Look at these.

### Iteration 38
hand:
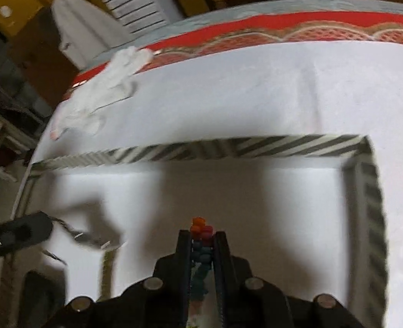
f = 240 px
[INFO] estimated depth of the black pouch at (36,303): 5.6 in

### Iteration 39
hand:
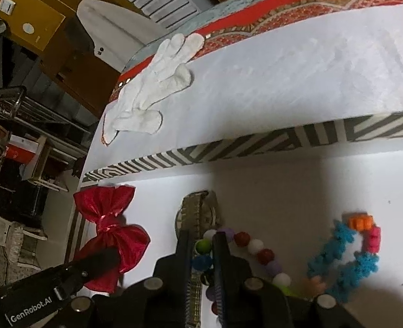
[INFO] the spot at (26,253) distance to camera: 90.9 in
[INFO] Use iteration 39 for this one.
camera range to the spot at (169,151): 6.1 in

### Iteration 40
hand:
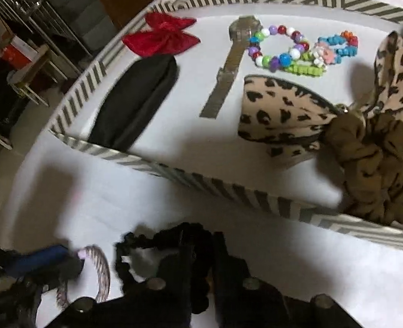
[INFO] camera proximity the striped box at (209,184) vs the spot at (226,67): The striped box at (209,184)

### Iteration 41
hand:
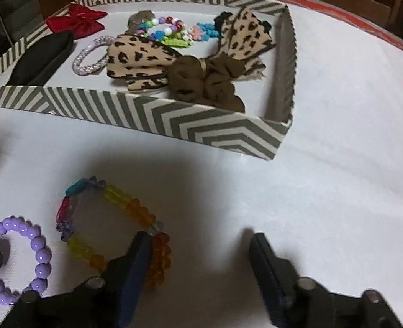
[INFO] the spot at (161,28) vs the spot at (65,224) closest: The spot at (65,224)
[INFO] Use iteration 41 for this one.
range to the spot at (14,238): 4.6 in
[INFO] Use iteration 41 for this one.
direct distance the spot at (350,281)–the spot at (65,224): 7.1 in
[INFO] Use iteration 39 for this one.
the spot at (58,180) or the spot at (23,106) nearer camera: The spot at (23,106)
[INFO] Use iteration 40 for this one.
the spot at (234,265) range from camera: 3.5 in
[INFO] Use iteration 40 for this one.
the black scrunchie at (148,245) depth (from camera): 5.4 in
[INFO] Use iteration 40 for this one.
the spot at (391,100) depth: 4.2 in
